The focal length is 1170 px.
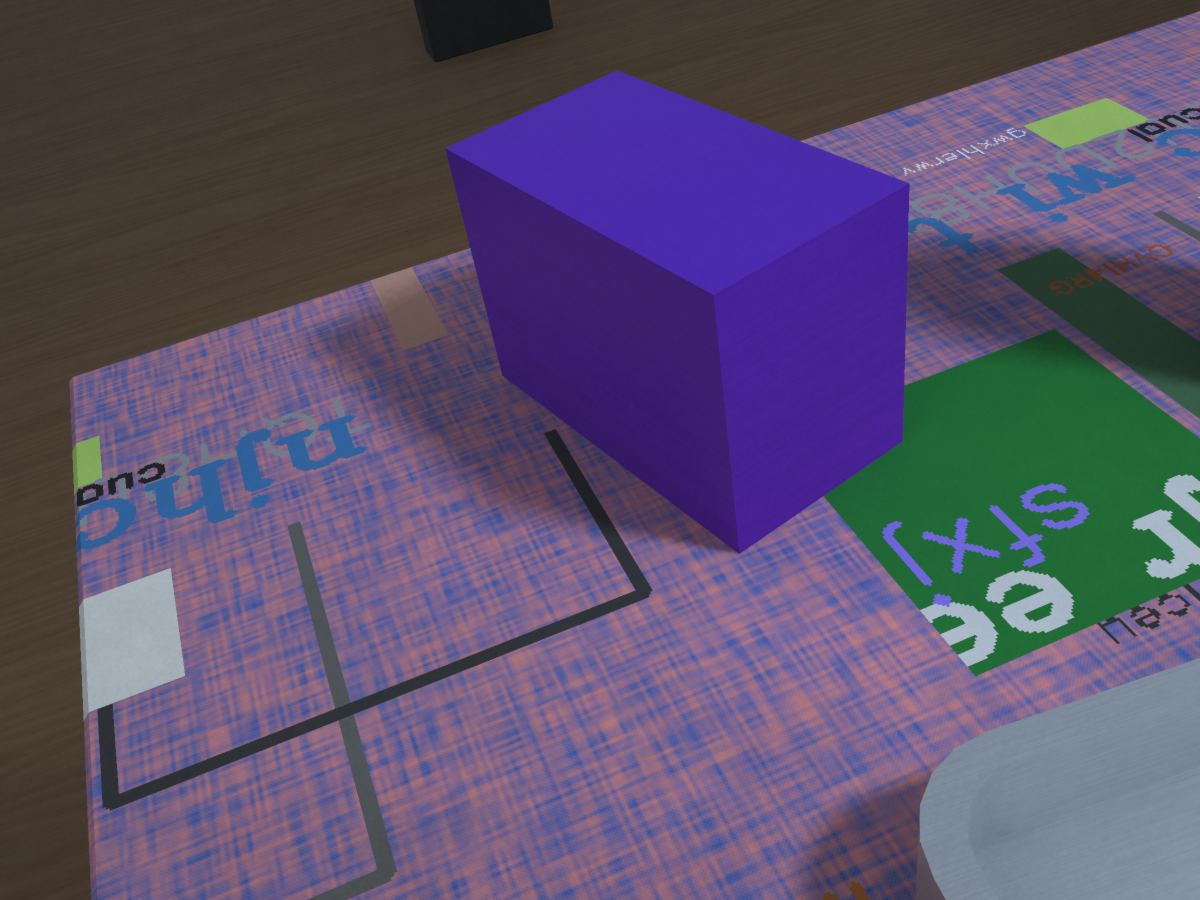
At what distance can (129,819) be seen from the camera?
0.24 m

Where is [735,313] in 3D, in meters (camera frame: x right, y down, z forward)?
(0.027, -0.027, 0.234)

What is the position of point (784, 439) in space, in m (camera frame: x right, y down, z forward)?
(0.042, -0.002, 0.264)

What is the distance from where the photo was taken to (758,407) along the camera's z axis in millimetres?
253

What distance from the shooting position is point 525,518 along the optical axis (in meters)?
0.29

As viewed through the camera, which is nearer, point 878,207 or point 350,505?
point 878,207

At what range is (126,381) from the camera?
1.214ft

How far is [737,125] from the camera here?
0.28 metres

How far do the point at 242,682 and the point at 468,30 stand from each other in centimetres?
258.4

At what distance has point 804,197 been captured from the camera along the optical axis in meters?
0.25

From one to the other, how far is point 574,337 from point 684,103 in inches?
2.60

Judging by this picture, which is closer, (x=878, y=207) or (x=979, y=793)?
(x=979, y=793)

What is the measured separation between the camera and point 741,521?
0.27m

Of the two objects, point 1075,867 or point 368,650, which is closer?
point 1075,867

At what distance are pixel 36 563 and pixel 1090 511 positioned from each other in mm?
1530

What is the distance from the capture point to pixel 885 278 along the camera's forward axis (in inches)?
10.22

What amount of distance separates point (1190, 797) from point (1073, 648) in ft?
0.13
